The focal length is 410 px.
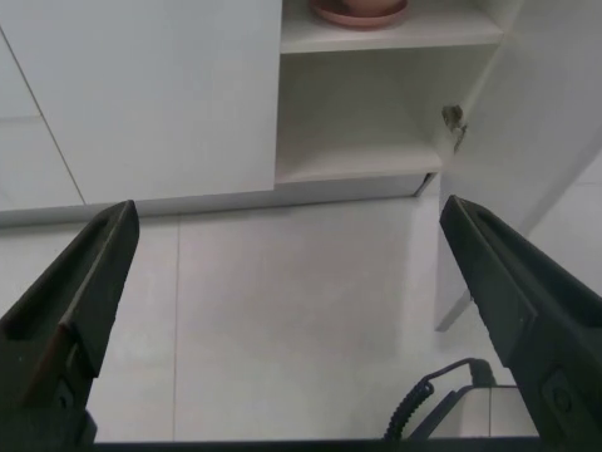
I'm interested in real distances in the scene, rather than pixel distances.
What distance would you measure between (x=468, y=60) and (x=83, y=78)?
2.193ft

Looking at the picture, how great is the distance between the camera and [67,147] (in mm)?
657

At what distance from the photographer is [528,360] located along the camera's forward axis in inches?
3.57

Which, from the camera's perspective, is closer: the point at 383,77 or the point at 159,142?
the point at 159,142

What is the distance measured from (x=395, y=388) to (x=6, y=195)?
0.788m

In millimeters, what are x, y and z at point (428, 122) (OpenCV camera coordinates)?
(277, -230, 937)

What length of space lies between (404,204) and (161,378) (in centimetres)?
66.5

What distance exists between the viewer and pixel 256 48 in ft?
1.973

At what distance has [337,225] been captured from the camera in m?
0.939

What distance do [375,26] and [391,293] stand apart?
49.3 centimetres

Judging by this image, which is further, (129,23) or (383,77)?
(383,77)

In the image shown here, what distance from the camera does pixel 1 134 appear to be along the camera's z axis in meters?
0.613

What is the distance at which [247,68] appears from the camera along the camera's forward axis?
0.622 metres

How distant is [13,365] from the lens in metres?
0.065

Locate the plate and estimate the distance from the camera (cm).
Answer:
[364, 20], 65.9 cm

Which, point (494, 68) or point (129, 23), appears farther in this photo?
point (494, 68)

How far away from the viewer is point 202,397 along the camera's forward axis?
668mm

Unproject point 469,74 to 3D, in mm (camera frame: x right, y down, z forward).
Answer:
(306, -277, 779)
